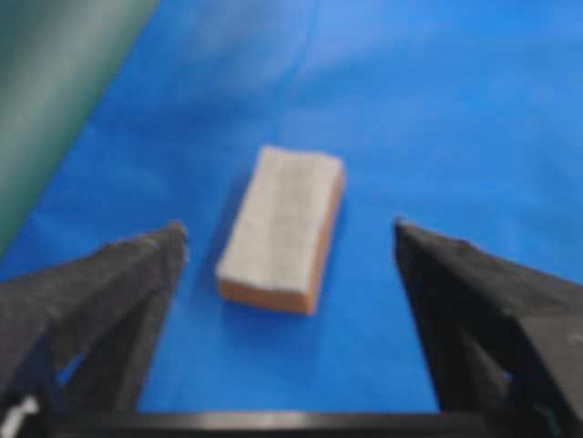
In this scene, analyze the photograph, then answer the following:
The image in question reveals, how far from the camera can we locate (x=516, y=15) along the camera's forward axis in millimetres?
490

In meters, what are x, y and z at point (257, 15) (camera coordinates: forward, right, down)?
(0.540, -0.022, -0.186)

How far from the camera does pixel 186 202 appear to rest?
16.17 inches

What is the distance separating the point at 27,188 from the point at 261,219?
18.9cm

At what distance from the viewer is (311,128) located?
1.451 ft

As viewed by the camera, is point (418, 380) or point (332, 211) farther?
point (332, 211)

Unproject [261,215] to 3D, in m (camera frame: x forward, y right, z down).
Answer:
(0.349, -0.012, 0.000)

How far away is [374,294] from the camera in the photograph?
13.81 inches

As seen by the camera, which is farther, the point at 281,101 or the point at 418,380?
the point at 281,101

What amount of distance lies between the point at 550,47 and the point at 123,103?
1.147 feet

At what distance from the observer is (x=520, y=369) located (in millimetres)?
89

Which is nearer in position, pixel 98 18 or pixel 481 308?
pixel 481 308

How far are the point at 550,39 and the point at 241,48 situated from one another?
25.6 centimetres

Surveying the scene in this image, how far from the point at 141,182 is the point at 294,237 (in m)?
0.15

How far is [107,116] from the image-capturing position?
0.48 m

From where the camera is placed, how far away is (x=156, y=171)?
1.416ft

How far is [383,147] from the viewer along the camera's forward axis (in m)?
0.42
